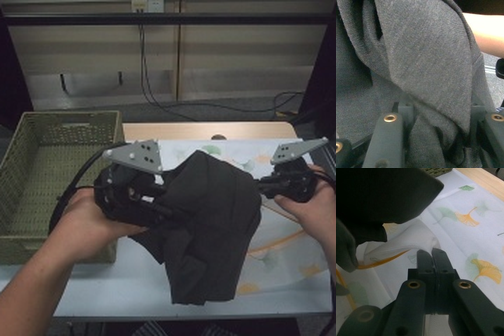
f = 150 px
Depth-wise, of the surface at (486, 240) and the surface at (488, 320), the nearer is the surface at (488, 320).
A string stretched from the surface at (451, 244) to the surface at (486, 240) would measure 0.069 meters.
Comparing the surface at (486, 206) with the surface at (451, 244), the nearer to the camera is the surface at (451, 244).
The distance between the lens and the surface at (437, 264) is 0.090 meters.
